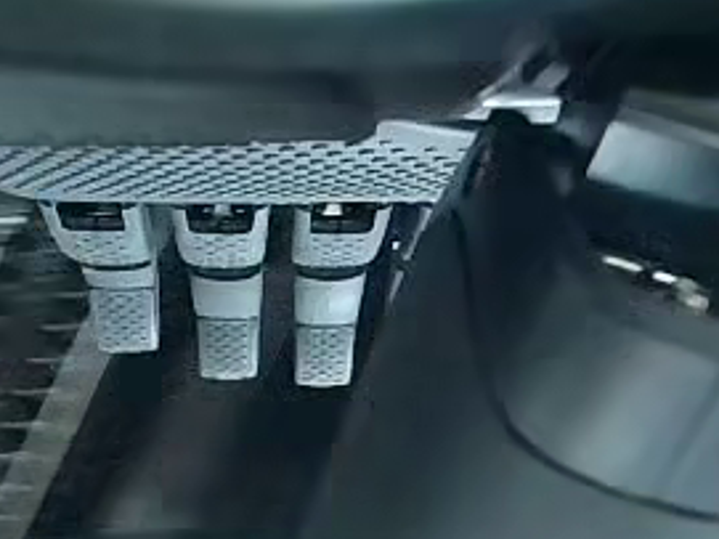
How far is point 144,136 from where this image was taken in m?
0.071

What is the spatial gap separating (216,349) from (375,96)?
4.88 inches

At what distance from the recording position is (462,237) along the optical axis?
6.3 cm

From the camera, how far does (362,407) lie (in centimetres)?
7.3

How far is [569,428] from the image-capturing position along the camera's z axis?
0.193ft

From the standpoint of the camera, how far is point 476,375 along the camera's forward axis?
6.2 cm

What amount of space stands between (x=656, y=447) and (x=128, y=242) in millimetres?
93

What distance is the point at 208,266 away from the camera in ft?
0.549

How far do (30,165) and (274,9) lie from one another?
0.186 feet

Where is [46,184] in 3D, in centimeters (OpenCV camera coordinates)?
(-4.3, -1.1, 10.7)

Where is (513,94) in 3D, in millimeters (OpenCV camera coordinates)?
(12, -13, 66)

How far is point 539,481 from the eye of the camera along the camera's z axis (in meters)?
0.061

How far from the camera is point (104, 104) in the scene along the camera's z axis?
64mm

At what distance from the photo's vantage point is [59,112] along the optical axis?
66mm

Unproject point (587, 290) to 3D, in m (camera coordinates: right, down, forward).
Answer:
(0.015, 0.002, 0.056)

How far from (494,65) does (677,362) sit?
25 mm

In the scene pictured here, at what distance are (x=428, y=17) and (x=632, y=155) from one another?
0.018 meters

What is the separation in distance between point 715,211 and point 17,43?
0.169 ft
